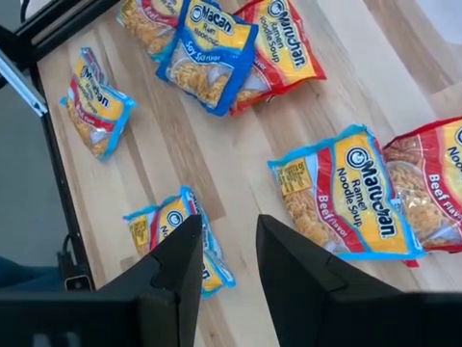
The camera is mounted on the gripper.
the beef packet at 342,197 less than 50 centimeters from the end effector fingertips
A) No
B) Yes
B) Yes
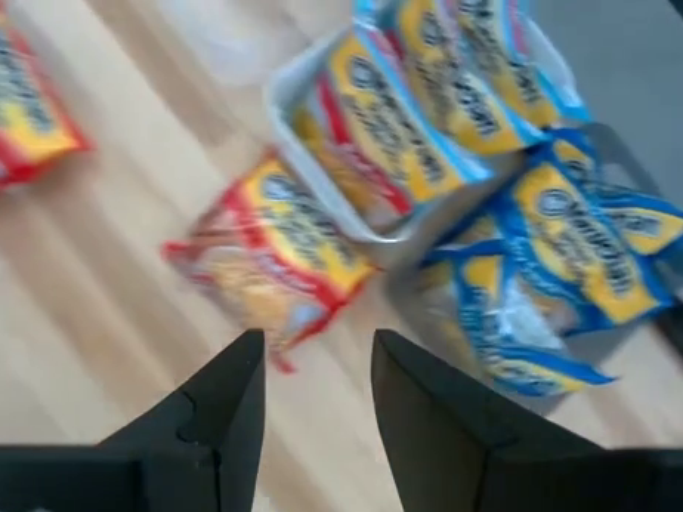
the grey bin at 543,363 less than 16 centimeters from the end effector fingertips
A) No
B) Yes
A) No
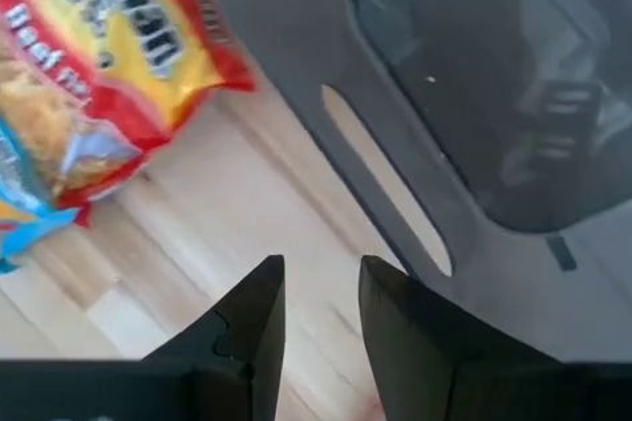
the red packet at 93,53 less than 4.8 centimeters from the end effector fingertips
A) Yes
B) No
B) No
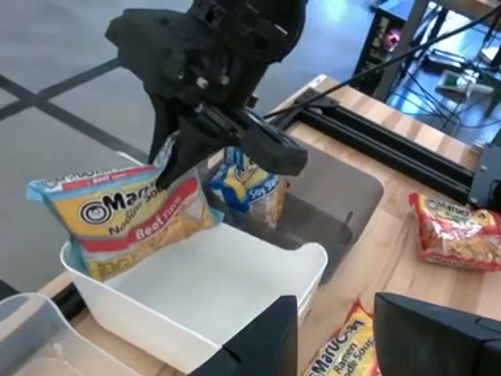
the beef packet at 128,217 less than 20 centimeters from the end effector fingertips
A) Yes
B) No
B) No
